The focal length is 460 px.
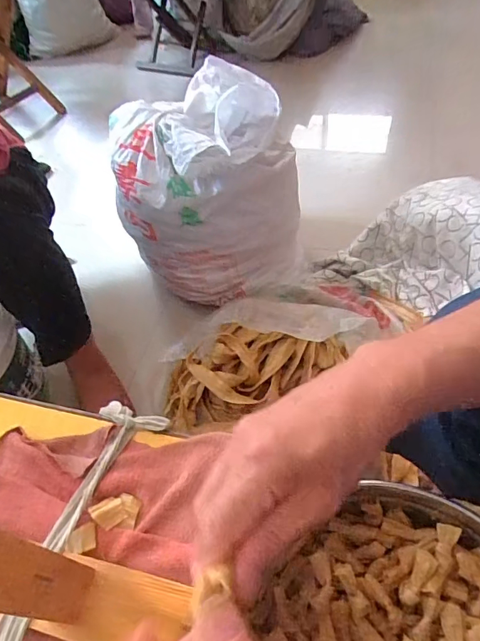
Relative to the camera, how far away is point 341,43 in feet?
6.82

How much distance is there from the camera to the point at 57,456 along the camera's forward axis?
0.36 meters

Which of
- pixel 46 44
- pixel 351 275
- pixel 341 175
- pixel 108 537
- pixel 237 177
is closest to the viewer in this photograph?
pixel 108 537

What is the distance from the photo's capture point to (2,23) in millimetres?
1660

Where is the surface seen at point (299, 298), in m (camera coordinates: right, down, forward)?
(0.113, -0.041, 0.867)

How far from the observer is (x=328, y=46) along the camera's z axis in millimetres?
2058

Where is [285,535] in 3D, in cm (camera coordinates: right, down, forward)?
(2.4, 11.2, 23.9)

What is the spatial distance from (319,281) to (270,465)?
74.6 cm

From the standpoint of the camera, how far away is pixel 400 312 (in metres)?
0.84

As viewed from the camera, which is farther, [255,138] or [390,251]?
[390,251]

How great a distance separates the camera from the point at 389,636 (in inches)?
16.28

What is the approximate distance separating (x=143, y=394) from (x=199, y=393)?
280 millimetres

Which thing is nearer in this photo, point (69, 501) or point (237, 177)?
point (69, 501)

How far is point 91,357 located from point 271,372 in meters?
0.34

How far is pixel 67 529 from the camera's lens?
32.0cm

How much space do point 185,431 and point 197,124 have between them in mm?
538

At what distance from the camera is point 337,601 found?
0.42m

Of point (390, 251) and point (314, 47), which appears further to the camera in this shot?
point (314, 47)

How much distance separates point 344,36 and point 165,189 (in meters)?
1.78

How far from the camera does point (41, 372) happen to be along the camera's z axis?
0.83 metres

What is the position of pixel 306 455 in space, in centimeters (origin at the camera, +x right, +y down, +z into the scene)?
(3.4, 6.8, 23.3)

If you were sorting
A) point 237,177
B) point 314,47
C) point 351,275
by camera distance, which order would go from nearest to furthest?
point 237,177 < point 351,275 < point 314,47

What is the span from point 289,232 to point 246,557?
800 mm
